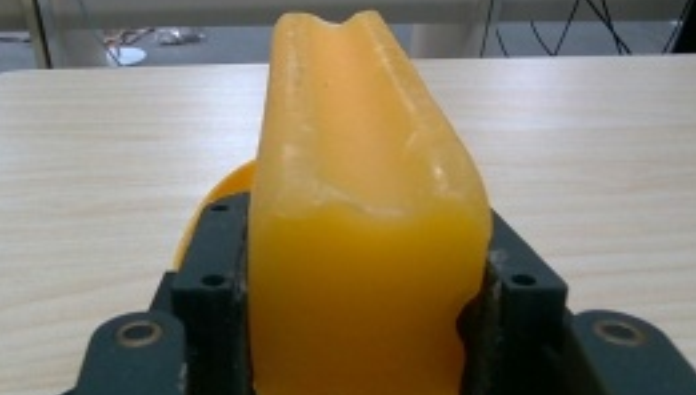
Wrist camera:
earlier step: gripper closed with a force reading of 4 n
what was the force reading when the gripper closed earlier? the force reading was 4 n when the gripper closed.
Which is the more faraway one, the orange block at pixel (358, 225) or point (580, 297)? point (580, 297)
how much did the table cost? i can't tell the table's price from a photo.
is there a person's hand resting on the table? no, no hand there
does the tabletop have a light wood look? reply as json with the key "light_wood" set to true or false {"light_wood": true}
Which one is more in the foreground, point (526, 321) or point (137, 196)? point (526, 321)
